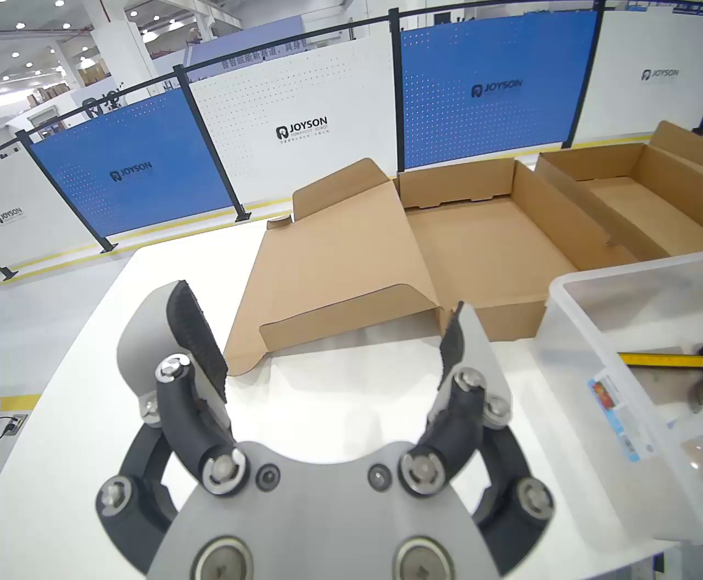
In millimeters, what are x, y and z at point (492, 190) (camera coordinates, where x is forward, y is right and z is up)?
(470, 292, 187)

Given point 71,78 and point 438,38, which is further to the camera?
point 71,78

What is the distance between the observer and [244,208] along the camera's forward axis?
98.99 inches

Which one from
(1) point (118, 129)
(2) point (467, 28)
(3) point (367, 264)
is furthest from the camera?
(1) point (118, 129)

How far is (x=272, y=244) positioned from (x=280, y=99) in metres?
1.963

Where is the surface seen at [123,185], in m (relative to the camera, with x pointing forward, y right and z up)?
(2.274, -1.886, 0.966)

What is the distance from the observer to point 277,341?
1.002 feet

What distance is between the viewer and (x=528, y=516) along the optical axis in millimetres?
61

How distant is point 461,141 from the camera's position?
2172 millimetres

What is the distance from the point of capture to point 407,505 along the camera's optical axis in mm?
54

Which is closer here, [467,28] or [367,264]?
[367,264]

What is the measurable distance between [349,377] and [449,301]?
16.4 centimetres

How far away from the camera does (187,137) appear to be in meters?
2.053

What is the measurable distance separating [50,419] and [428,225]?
25.39 inches

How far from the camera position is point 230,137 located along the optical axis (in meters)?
2.070

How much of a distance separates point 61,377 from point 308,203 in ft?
1.646

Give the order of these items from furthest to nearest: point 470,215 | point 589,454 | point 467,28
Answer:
point 467,28, point 470,215, point 589,454

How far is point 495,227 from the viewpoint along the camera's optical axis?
1.397 feet

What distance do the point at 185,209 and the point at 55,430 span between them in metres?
2.615

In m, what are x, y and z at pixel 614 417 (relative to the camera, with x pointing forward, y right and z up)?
(0.166, 0.196, -0.086)

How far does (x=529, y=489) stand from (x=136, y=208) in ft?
10.403

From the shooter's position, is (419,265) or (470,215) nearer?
(419,265)

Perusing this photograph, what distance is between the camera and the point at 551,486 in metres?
0.197
